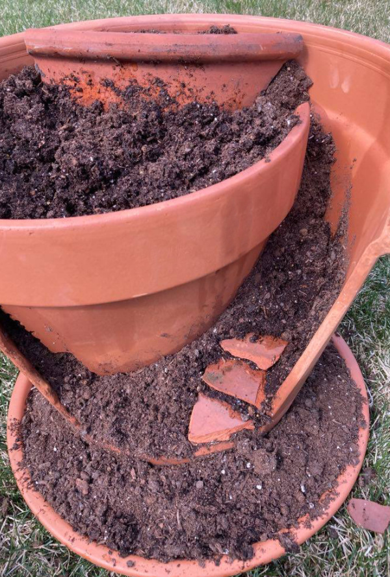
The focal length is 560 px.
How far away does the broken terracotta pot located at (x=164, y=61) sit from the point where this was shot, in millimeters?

That's 457 millimeters.

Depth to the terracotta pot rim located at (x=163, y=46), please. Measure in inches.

Looks like 17.6 inches.

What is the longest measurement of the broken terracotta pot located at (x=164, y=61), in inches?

8.8 inches.

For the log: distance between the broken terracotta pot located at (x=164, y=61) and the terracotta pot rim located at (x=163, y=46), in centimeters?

Somewhere around 1.3 centimeters.

